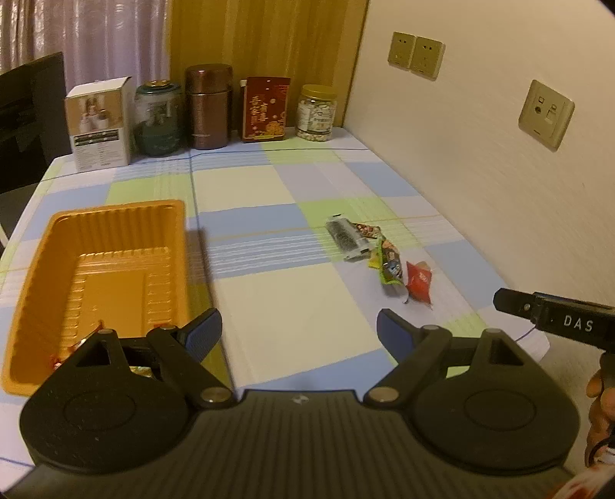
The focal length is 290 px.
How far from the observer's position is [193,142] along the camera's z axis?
2.028ft

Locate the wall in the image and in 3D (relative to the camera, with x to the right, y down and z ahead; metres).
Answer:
(499, 153), at (0.350, -0.157, 0.397)

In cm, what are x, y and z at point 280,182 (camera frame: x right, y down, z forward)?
(-3.7, -12.0, 55.4)

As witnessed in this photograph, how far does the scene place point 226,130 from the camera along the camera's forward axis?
631 millimetres

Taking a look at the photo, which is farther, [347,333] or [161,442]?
[347,333]

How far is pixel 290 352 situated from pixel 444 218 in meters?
0.425

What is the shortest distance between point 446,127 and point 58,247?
27.75 inches

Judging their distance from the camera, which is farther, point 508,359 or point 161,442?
point 508,359

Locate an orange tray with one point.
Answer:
(43, 269)

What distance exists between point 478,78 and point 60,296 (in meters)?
0.748

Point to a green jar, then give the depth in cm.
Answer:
[157, 114], 52.1 cm

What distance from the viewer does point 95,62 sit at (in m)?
0.950

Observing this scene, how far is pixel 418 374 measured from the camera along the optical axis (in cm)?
6.7

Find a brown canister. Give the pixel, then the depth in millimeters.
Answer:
(208,106), 564 millimeters

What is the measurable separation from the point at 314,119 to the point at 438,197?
36.0 cm

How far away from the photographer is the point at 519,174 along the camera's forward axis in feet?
1.203

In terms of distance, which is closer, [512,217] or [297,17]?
[512,217]

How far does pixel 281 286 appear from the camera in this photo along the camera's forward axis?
36.6 centimetres

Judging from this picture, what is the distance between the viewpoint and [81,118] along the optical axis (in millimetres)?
421

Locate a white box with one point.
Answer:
[99, 123]

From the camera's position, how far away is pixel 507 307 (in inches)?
7.41

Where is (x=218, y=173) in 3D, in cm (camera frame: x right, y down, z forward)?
(-16.4, -14.2, 55.6)

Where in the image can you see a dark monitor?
[30,111]
